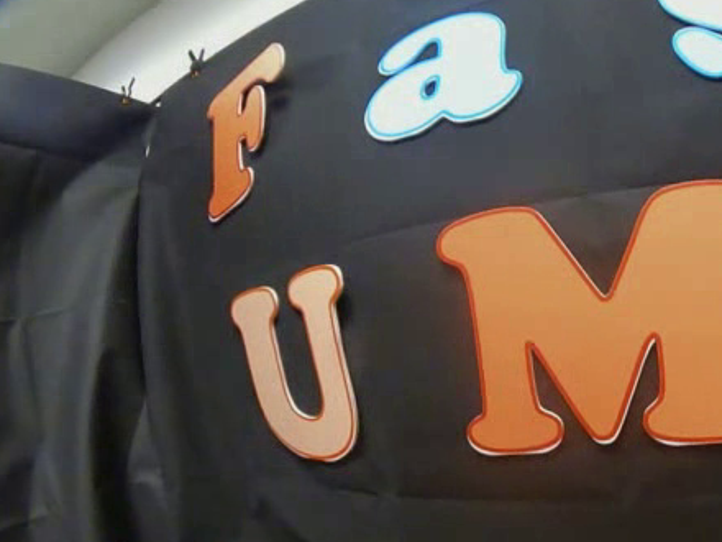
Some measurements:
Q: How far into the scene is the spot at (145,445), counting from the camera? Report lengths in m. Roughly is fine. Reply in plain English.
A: In this image, the depth of the spot at (145,445) is roughly 0.86 meters.
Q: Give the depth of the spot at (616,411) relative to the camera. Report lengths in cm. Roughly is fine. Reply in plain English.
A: Relative to the camera, the spot at (616,411) sits at a depth of 54 centimeters.
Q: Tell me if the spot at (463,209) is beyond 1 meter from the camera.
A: no
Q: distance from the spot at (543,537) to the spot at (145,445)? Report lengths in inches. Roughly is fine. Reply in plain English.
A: distance from the spot at (543,537) to the spot at (145,445) is roughly 28 inches
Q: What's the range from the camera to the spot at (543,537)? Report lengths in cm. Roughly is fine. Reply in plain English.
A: The spot at (543,537) is at a depth of 60 centimeters.
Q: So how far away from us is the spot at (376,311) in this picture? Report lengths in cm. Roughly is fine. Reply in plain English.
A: The distance between the lens and the spot at (376,311) is 75 centimeters.
